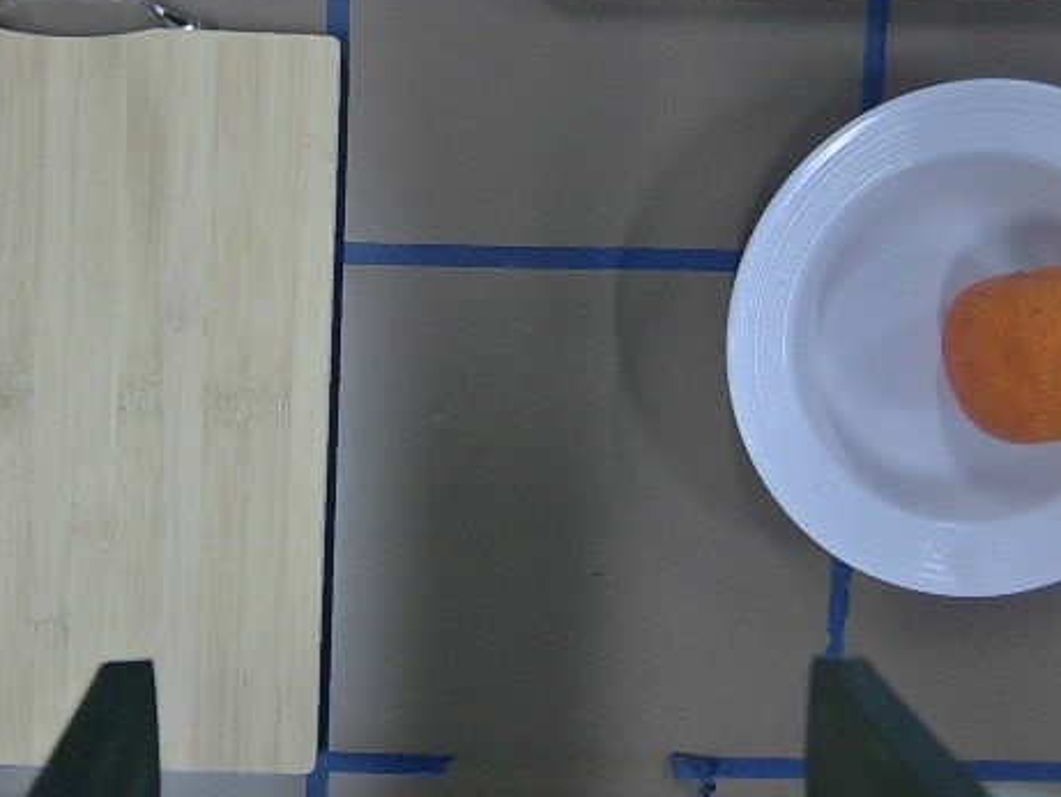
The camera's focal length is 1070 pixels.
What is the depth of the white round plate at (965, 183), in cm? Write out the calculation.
True size ≈ 21.4 cm
Edges: (924, 90), (924, 590)
Apparent size = 590 - 90 = 500 px
Depth = focal length × true size / apparent size = 1070 × 21.4 / 500 = 45.8 cm
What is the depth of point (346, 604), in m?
0.492
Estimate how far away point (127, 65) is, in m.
0.459
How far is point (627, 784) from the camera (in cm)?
50.1
